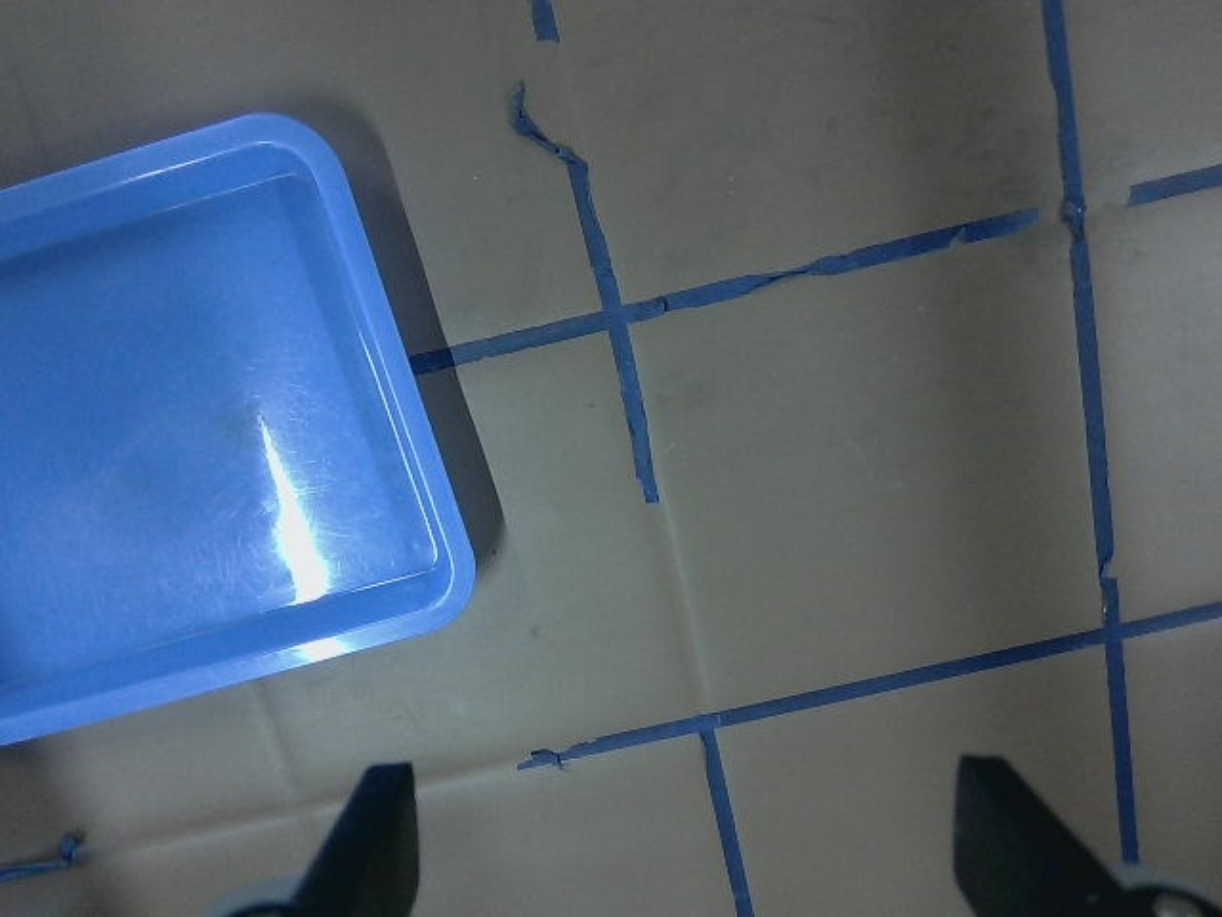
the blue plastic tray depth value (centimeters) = 46.6
